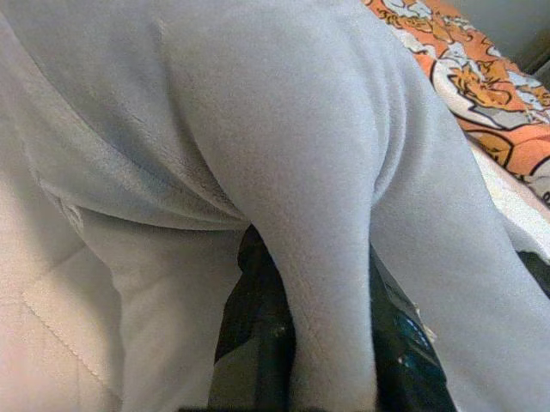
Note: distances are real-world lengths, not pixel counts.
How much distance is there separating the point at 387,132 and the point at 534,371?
0.08 m

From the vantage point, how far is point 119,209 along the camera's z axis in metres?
0.10

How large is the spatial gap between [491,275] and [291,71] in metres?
0.09

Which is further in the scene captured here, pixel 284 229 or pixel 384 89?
pixel 384 89

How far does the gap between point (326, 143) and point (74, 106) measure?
0.07 meters

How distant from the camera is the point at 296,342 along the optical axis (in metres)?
0.06

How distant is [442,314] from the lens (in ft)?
0.35

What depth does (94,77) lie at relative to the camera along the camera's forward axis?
8.1 cm

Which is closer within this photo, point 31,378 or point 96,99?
point 96,99

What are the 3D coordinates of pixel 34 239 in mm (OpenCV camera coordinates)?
(-141, 19, 203)

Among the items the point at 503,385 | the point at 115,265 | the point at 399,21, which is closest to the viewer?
the point at 503,385

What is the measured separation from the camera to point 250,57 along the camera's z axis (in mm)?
66

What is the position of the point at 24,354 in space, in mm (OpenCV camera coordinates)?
(-122, 72, 170)

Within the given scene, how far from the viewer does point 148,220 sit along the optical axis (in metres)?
0.10

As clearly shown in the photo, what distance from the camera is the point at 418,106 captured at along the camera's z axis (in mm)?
105

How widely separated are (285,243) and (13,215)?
213 millimetres

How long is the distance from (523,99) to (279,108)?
3.490 ft

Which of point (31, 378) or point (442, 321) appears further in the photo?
point (31, 378)

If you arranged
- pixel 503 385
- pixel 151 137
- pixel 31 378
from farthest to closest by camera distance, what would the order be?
1. pixel 31 378
2. pixel 503 385
3. pixel 151 137

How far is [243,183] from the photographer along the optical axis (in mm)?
66

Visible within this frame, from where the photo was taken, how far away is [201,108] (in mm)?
69

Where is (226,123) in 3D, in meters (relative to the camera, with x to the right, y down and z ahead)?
(-0.009, -0.016, 0.066)
